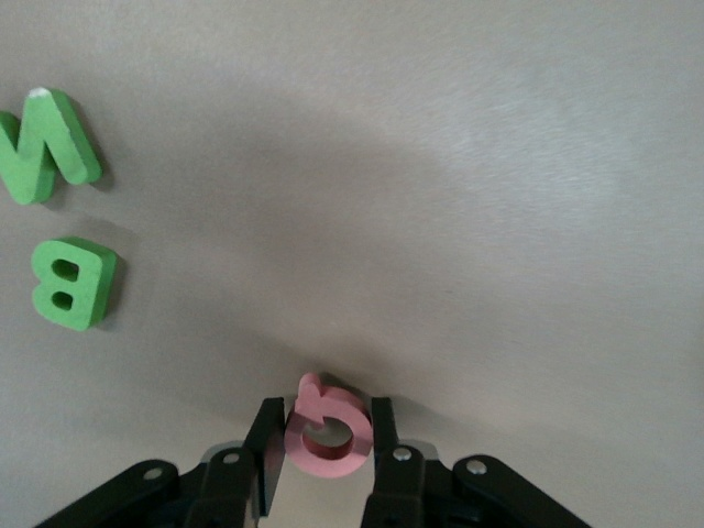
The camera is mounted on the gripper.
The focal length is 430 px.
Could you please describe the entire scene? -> A plain, greyish surface fills most of the view, with two green letter-shaped pieces lying on the left side. At the bottom, the two black fingers of a gripper are positioned on either side of a pink rounded letter. The right side of the surface is empty.
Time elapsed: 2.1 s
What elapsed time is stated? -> The stated elapsed time is 2.1 s.
Find which of the pink rounded letter at 326,429 and pixel 628,99 lies farther from the camera. -> The pink rounded letter at 326,429.
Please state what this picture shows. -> The picture shows a black two-fingered gripper around a pink rounded letter, with two green letters lying on a plain greyish surface.
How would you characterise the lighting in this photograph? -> The lighting is soft, with gentle shadows and a faint sheen on the right side of the surface.
